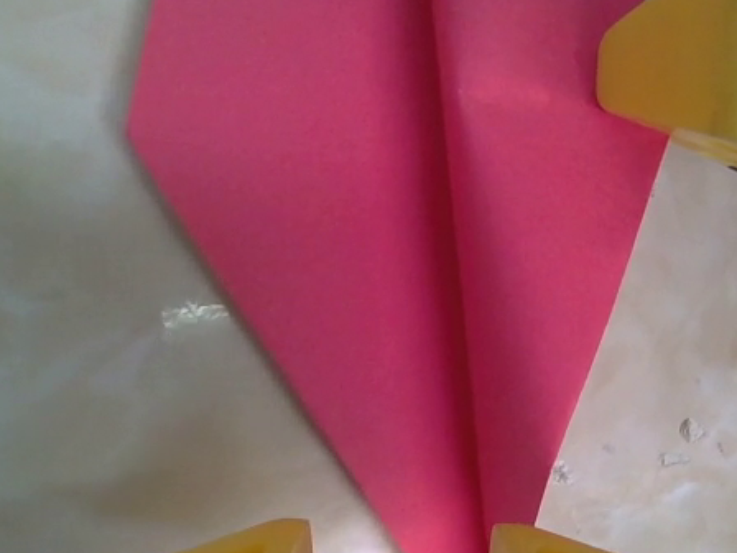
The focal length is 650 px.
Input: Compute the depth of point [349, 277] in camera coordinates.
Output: That's 136 mm.
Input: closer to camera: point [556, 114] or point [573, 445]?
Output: The closer one is point [556, 114].
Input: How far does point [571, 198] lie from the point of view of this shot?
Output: 133 mm or so.
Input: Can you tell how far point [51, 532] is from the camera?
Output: Roughly 115 mm.
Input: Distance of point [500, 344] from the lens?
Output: It's roughly 136 mm from the lens.
